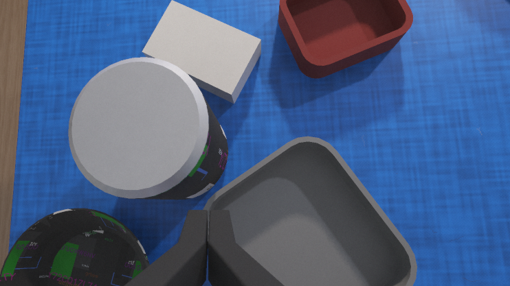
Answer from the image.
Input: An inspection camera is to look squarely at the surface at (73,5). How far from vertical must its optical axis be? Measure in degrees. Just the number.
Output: 0
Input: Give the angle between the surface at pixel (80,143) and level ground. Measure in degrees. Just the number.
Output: 0
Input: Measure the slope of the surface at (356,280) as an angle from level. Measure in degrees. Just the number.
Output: 0
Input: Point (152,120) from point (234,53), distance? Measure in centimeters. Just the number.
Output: 11.4
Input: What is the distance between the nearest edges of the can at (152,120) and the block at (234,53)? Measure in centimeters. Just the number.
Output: 1.7
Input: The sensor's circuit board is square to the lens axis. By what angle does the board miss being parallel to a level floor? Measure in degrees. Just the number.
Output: 9
